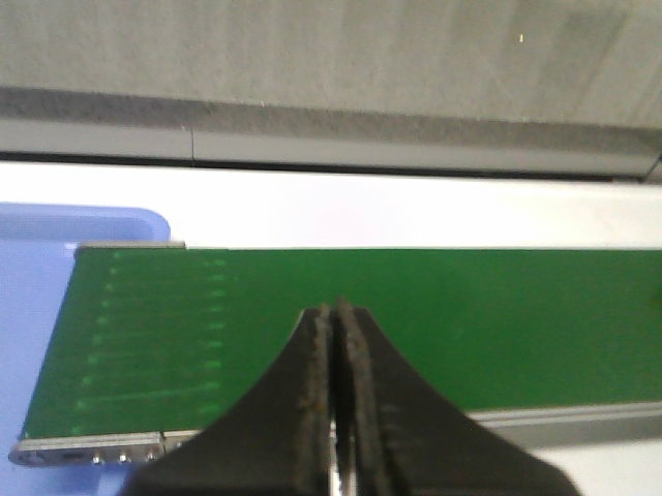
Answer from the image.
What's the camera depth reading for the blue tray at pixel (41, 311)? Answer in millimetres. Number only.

417

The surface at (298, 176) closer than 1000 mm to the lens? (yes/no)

Yes.

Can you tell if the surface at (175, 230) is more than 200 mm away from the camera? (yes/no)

Yes.

